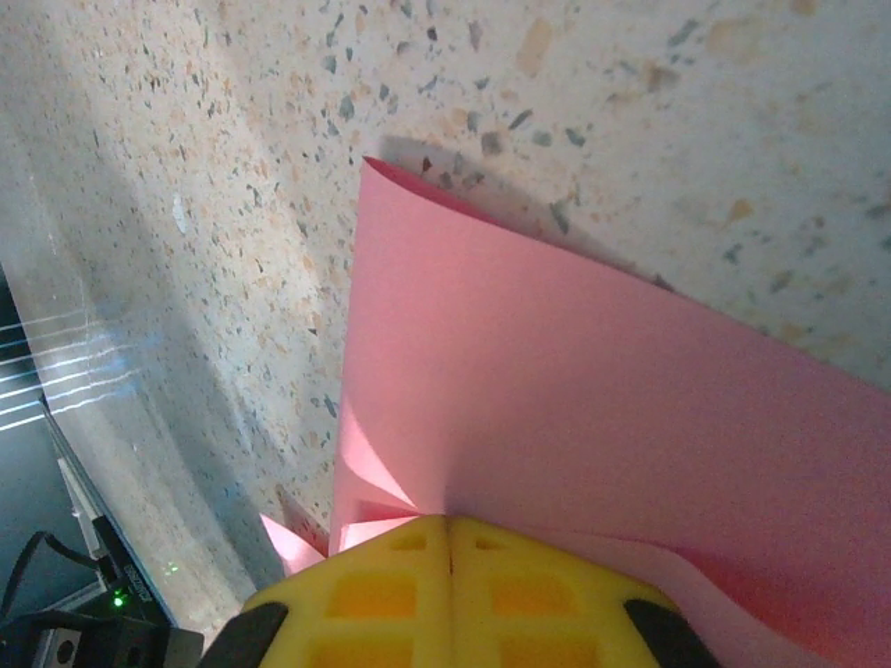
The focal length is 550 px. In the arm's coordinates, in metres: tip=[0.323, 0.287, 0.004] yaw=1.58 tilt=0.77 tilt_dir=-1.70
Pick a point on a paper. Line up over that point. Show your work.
Paper: pixel (599, 390)
Spot straight below the gripper: (458, 540)
Offset right in the picture ≈ 0.024 m
Offset up in the picture ≈ 0.037 m
Picture right, in the arm's axes = (cos(yaw), sin(yaw)) = (cos(1.58), sin(1.58)) = (-0.009, 1.000)
Picture up, in the arm's axes = (-sin(yaw), cos(yaw)) = (-1.000, -0.009)
Move = offset right * picture right + offset up * picture up = 0.024 * (-0.009, 1.000) + 0.037 * (-1.000, -0.009) = (-0.037, 0.024) m
Goal = tip + move = (0.323, 0.287) + (-0.037, 0.024) = (0.286, 0.311) m
Distance to move = sqrt((-0.037)^2 + 0.024^2) = 0.044 m
Already lined up (within 0.02 m)? 0.044 >= 0.02, so no
